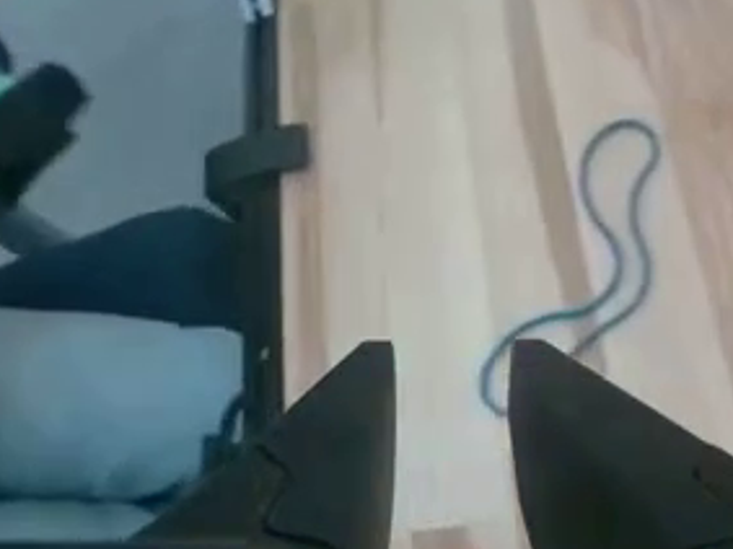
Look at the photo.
Q: Give me the depth of pixel (x=405, y=322).
A: 37.6 centimeters
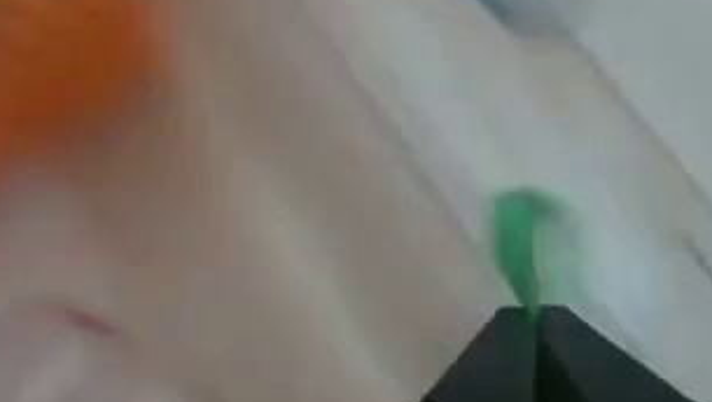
Q: Give me the depth of pixel (x=519, y=276).
A: 17.6 centimeters
